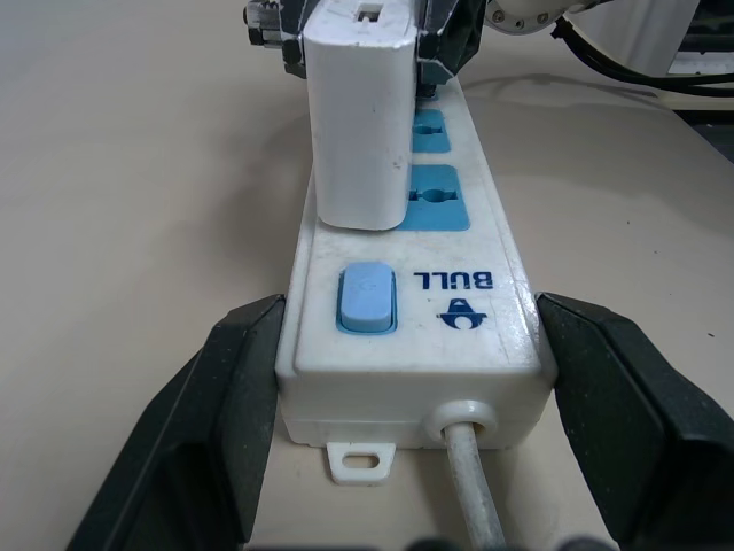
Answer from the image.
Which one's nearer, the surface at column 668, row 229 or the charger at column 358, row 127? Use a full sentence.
Comparing how far the surface at column 668, row 229 and the charger at column 358, row 127 are from the camera, the nearer is the charger at column 358, row 127.

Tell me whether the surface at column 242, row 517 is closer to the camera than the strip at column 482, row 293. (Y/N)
Y

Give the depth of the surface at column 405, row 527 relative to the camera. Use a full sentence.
The estimated depth of the surface at column 405, row 527 from the camera is 4.0 inches.

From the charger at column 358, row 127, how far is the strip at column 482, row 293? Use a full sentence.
Going straight from the charger at column 358, row 127 to the strip at column 482, row 293 covers 1.8 inches.

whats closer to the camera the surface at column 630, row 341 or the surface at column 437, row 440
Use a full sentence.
Between the surface at column 630, row 341 and the surface at column 437, row 440, the one that comes first in depth is the surface at column 630, row 341.

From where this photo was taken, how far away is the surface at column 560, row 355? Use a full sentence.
The camera sees the surface at column 560, row 355 at a depth of 3.6 inches.

